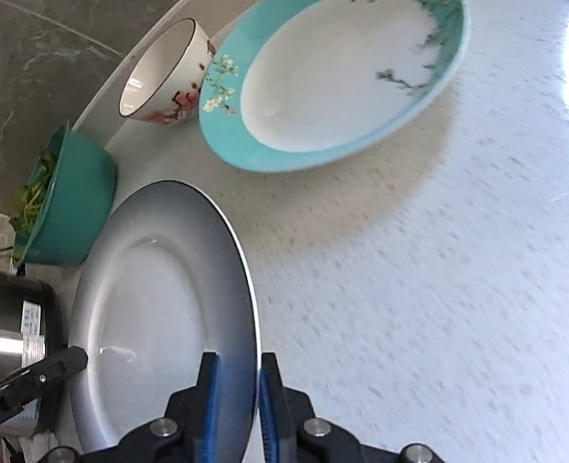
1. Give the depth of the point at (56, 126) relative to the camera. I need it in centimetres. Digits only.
40
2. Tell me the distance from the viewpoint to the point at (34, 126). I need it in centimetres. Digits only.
38
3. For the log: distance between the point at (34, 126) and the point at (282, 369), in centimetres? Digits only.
48
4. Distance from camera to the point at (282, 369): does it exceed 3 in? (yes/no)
yes
